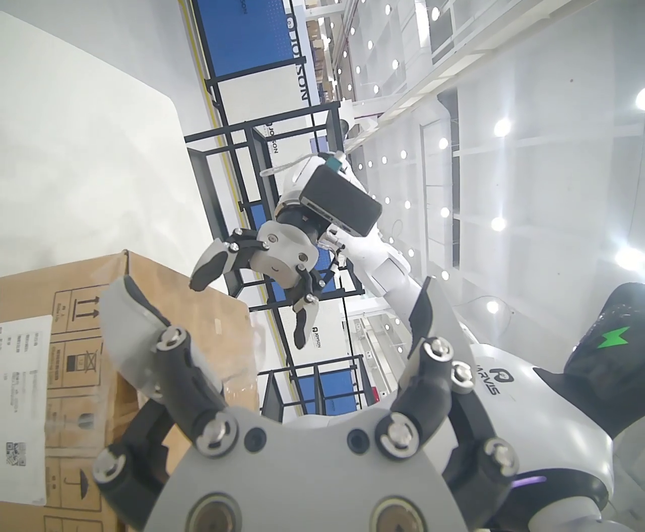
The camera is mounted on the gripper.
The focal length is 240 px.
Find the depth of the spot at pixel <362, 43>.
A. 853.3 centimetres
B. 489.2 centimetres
B

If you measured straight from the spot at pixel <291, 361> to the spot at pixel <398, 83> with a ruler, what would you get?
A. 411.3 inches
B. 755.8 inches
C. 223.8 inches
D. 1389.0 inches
C

